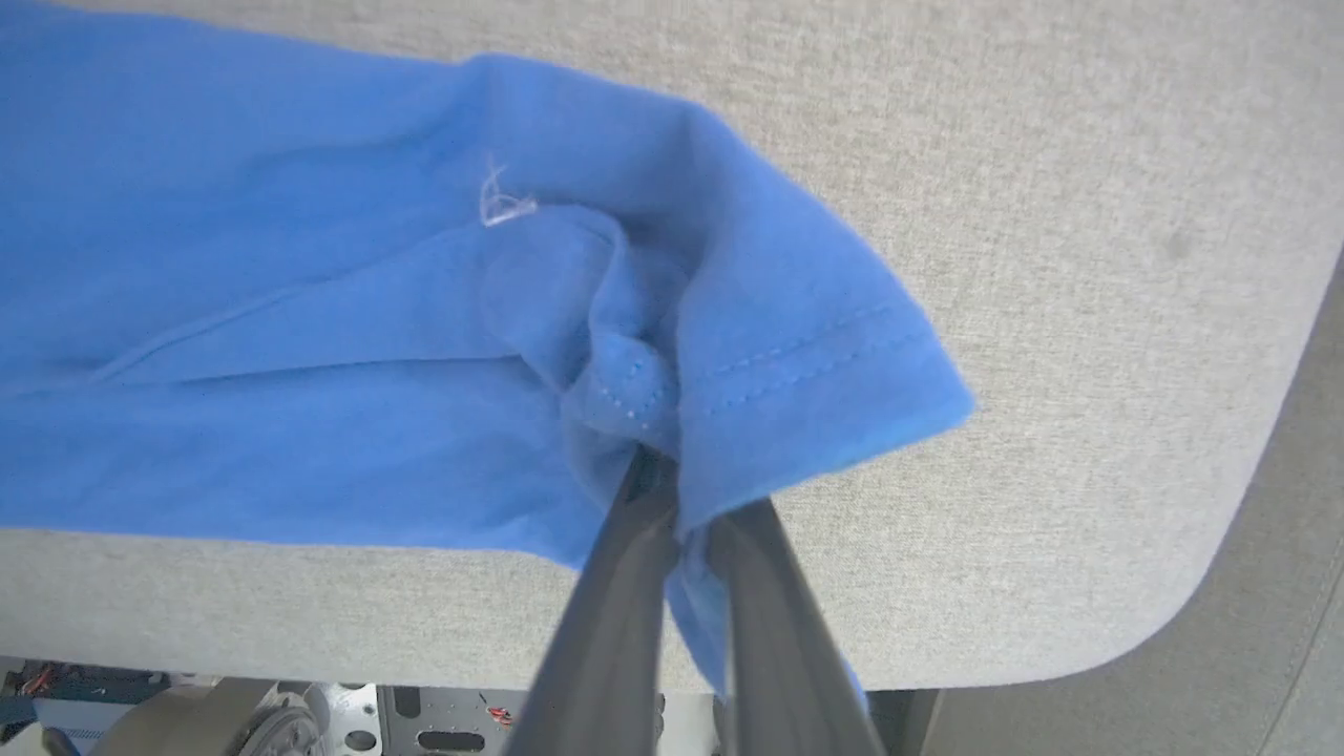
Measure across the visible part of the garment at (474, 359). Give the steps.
Actual size ≈ 13.6 cm
Endpoints: (461, 548), (497, 56)
Size in pixels = √((497 − 461)² + (548 − 56)²) = 493 px
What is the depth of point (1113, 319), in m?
0.163
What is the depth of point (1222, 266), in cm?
16.3
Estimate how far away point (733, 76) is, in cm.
13.0
